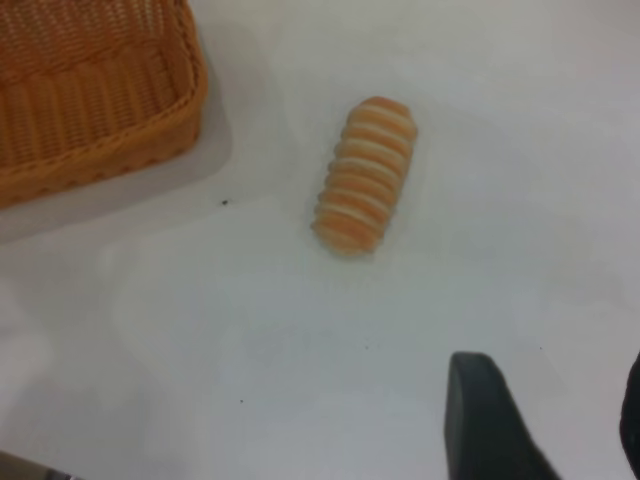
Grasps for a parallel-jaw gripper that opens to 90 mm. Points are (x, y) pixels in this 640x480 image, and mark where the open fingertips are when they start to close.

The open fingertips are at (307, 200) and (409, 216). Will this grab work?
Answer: Yes

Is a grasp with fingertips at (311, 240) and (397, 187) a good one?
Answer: No

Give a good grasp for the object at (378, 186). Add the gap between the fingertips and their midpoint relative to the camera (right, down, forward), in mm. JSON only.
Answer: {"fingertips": [[320, 167], [413, 193]], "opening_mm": 85, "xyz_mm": [44, -56, 527]}

